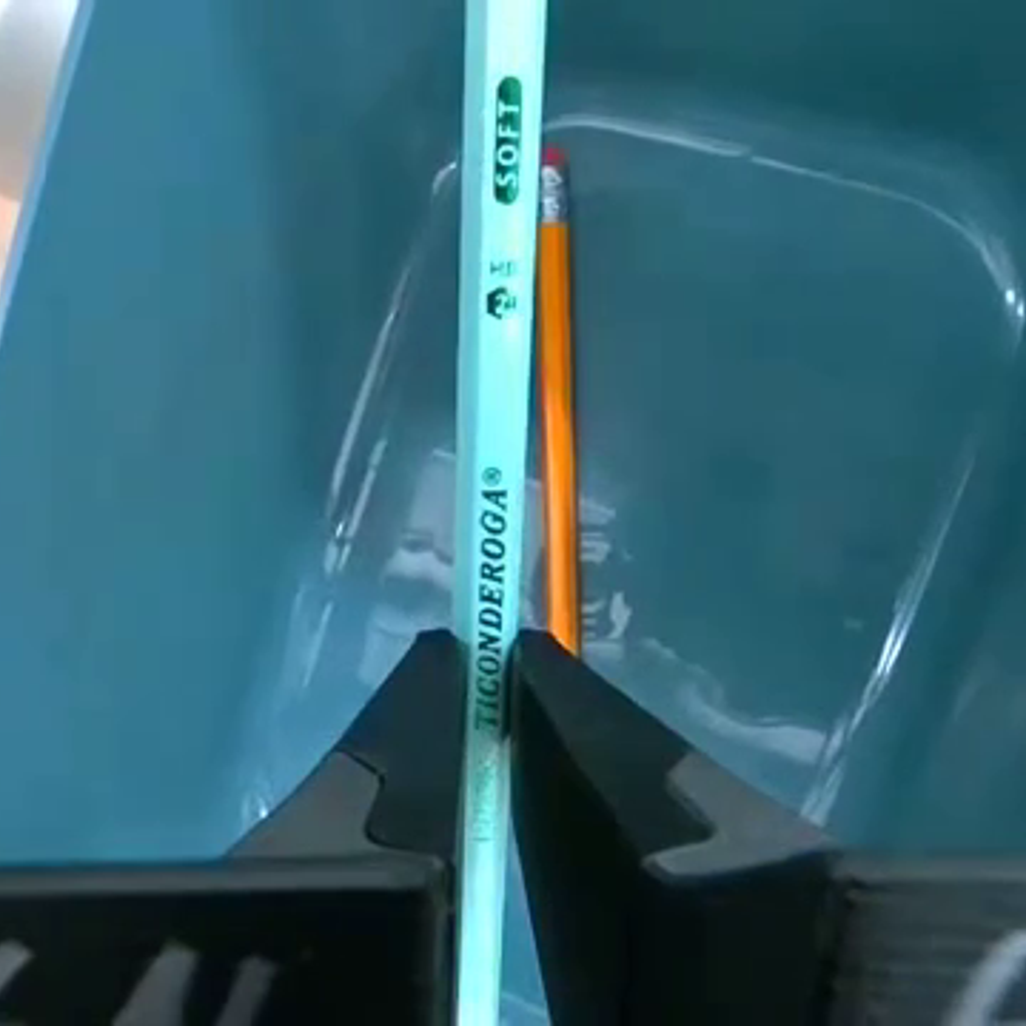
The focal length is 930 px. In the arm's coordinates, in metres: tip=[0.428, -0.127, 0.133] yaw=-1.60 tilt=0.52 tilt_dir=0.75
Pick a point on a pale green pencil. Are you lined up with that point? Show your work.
Pale green pencil: at (491, 428)
Where the gripper would land: (648, 588)
Error right in the picture ≈ 0.003 m
Error up in the picture ≈ 0.028 m
Picture right, in the arm's axes = (cos(yaw), sin(yaw)) = (cos(-1.60), sin(-1.60)) = (-0.029, -1.000)
Picture up, in the arm's axes = (-sin(yaw), cos(yaw)) = (1.000, -0.029)
Move = error right · picture right + error up · picture up = 0.003 · (-0.029, -1.000) + 0.028 · (1.000, -0.029) = (0.028, -0.004) m
Goal = tip + move = (0.428, -0.127) + (0.028, -0.004) = (0.456, -0.131) m
Distance to move = √(0.028² + (-0.004)²) = 0.028 m
Lined up (within 0.02 m)? 0.028 ≥ 0.02, so no
